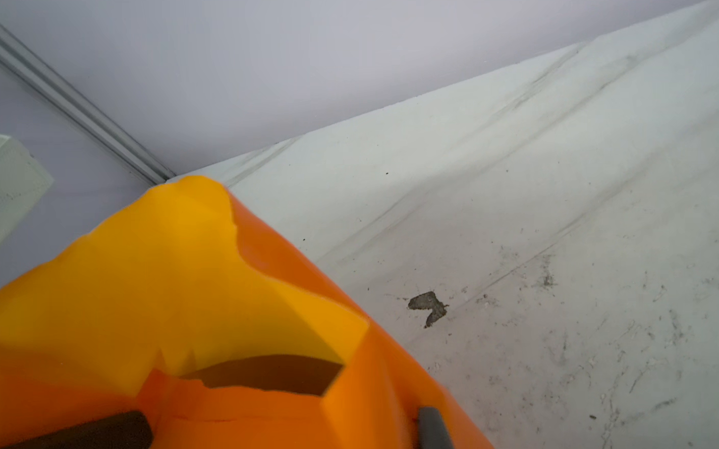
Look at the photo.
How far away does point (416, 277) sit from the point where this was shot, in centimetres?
28.2 centimetres.
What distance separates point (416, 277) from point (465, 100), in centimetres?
21.3 centimetres.
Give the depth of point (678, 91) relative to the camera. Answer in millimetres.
252 millimetres.
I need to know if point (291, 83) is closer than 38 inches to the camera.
Yes.
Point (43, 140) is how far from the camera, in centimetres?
57.2 centimetres.
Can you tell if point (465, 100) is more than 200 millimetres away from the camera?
Yes.
